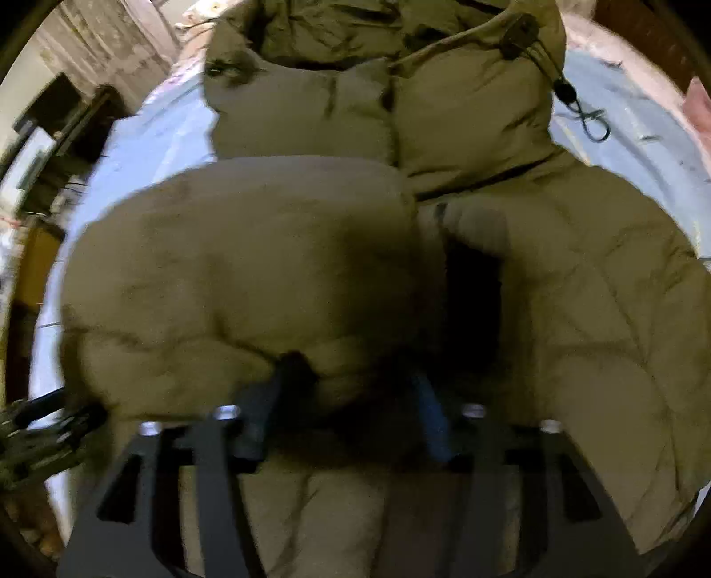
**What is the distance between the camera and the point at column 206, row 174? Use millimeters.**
109

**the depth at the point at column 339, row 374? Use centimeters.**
9.8

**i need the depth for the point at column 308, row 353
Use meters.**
0.098

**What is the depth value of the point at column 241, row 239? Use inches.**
3.7

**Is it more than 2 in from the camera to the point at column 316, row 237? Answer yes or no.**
yes

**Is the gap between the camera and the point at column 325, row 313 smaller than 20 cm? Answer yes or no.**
yes

